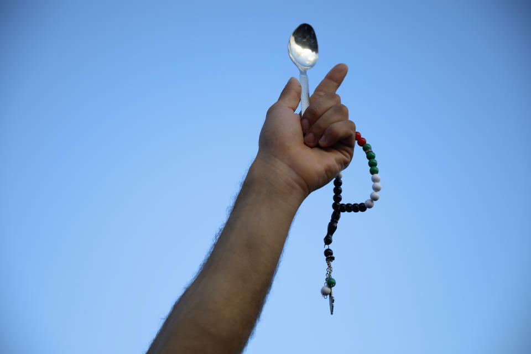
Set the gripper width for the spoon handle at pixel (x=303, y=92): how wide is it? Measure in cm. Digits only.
1.1
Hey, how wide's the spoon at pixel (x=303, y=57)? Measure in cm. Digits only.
3.6
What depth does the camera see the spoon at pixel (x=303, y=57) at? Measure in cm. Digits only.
69.4
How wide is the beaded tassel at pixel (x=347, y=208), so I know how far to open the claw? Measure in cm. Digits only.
5.1
